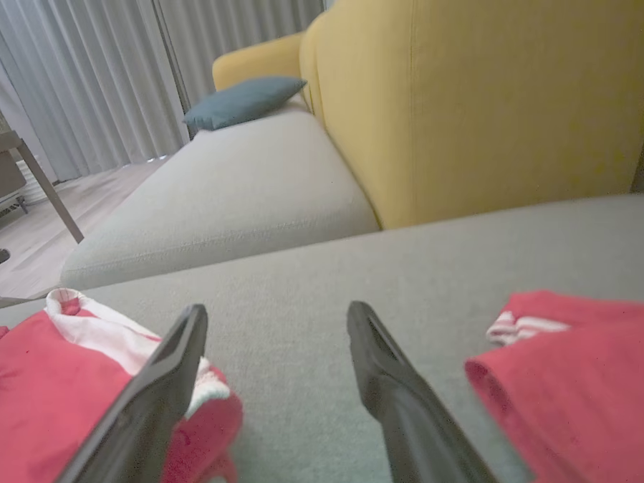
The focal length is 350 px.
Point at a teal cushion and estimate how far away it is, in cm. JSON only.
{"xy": [241, 102], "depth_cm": 148.8}
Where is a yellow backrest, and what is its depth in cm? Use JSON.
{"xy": [480, 99], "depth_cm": 37.6}
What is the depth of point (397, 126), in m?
0.433
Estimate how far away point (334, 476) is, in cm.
15.3
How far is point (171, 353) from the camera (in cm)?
8.8
